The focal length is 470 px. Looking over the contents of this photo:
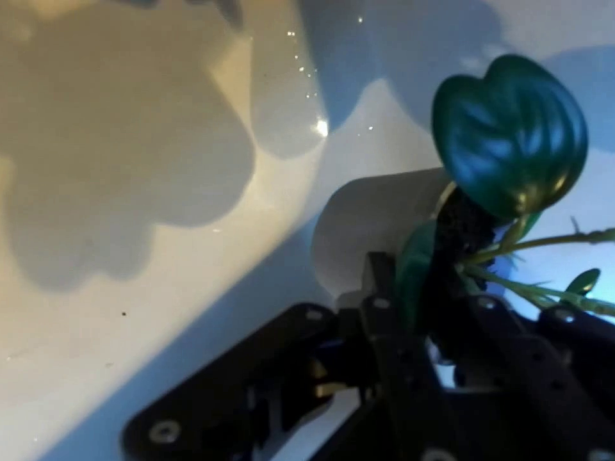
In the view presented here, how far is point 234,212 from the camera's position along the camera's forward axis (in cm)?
27.0

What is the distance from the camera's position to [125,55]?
20.3 cm

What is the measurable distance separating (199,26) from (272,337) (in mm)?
168

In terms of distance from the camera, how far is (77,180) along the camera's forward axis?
0.680ft

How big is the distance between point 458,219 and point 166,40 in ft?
0.493

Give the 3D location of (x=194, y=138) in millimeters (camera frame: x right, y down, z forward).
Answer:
(-57, -46, 239)

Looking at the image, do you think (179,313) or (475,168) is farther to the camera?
(179,313)

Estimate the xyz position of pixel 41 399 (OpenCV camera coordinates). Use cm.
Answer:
(-12.5, 8.0, 22.5)

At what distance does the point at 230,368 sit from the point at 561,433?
62 mm

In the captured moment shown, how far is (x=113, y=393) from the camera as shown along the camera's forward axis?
25.0 cm

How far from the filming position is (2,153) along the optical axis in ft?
0.607

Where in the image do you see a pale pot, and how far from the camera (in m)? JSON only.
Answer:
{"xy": [380, 214], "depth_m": 0.176}

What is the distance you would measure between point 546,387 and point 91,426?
235 mm

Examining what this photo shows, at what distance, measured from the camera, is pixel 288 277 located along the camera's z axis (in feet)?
1.032

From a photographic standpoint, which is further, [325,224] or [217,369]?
[325,224]

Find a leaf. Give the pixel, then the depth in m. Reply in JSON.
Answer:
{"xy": [416, 265], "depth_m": 0.144}

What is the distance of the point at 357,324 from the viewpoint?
0.410ft

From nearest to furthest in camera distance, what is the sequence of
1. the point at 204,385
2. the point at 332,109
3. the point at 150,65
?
the point at 204,385 < the point at 150,65 < the point at 332,109

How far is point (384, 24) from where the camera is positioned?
28.1 cm
